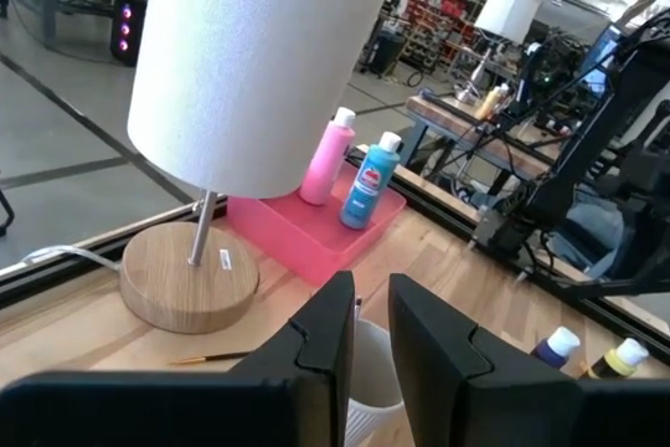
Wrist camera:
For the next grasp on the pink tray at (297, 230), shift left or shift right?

left

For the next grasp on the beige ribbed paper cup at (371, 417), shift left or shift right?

right

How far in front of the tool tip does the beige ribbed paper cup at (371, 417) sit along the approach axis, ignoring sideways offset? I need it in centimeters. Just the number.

11.8

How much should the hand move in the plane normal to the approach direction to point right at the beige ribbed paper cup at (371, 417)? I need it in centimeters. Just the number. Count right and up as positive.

[1.6, -16.3]

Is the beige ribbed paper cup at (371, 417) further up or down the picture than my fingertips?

down

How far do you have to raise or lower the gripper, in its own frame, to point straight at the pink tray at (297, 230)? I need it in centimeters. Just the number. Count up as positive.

-11.8

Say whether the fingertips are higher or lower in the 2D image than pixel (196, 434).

higher

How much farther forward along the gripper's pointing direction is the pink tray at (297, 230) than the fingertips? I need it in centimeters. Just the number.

37.0

